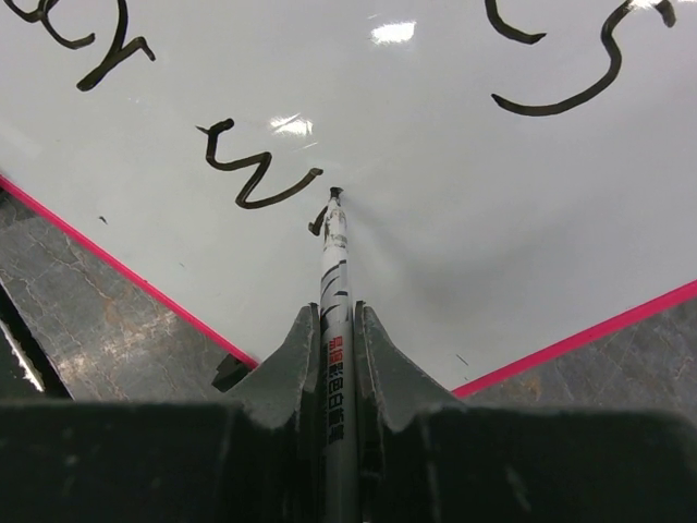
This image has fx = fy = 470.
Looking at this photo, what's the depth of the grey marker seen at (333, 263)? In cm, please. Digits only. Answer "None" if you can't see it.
15.0

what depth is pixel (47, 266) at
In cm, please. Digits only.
25.5

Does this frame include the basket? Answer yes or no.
No

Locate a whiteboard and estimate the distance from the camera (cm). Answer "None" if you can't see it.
(454, 143), 16.1 cm

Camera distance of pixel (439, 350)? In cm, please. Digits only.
22.4

